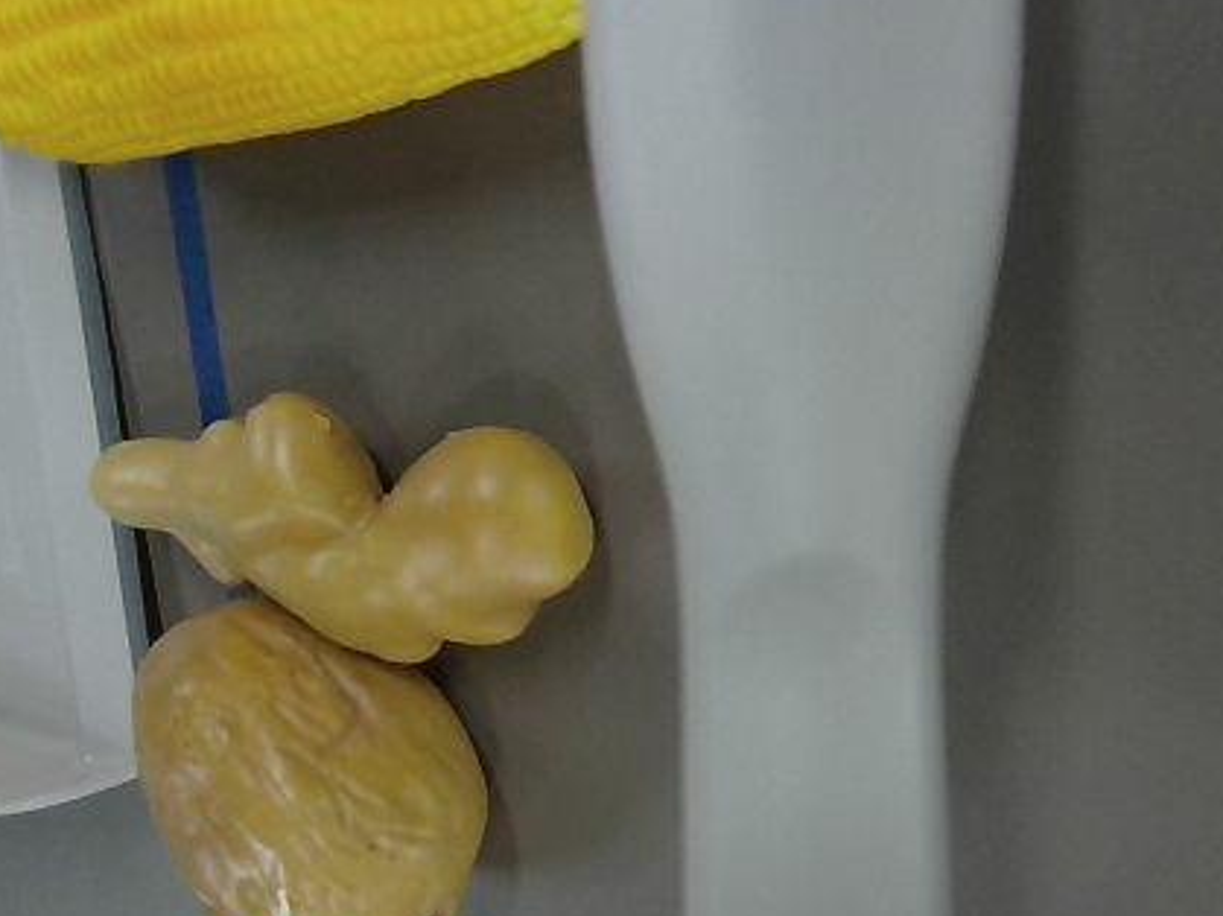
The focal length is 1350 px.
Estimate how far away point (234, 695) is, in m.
0.28
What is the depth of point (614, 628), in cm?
27.7
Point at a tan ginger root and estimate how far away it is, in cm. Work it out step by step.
Location: (445, 558)
Edges: (322, 632), (354, 439)
Apparent span = sqrt((354 - 322)^2 + (632 - 439)^2) = 196 px
True span: about 4.1 cm
Distance = focal length * true span / apparent span = 1350 * 4.1 / 196 = 28.2 cm
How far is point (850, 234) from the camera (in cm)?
12.8
